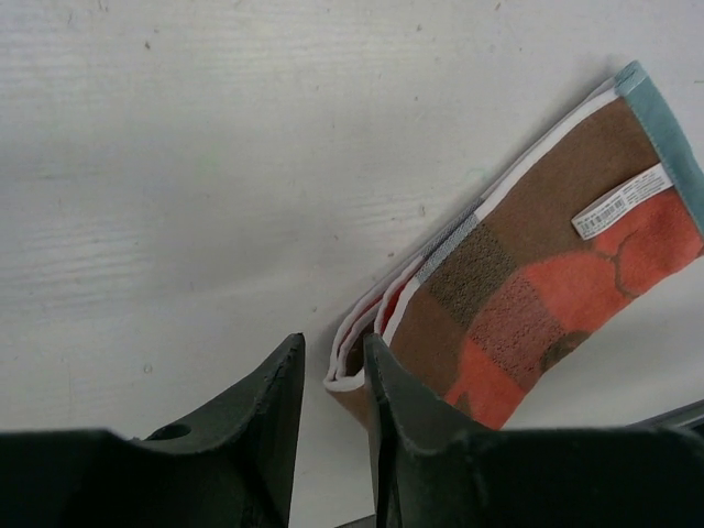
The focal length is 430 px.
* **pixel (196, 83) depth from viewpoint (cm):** 18
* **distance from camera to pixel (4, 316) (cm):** 18
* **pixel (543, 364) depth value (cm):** 28
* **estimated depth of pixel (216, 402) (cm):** 9
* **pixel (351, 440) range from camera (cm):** 26
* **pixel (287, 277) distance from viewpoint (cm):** 22
